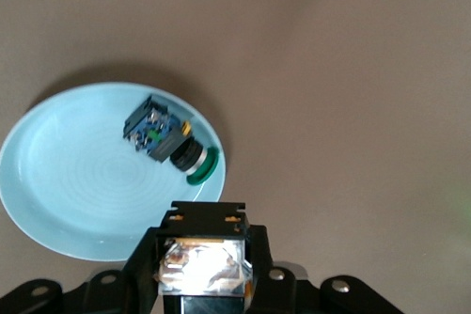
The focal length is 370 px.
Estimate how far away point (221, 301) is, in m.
0.137
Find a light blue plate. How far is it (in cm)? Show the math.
Location: (78, 189)
Edges: (16, 224), (194, 109)
Apparent span = sqrt((194 - 16)^2 + (224 - 109)^2) = 212 px
Actual span: about 18.2 cm
Distance = focal length * actual span / apparent span = 370 * 18.2 / 212 = 31.8 cm
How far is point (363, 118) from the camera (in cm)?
35.8
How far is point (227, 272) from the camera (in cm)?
13.6
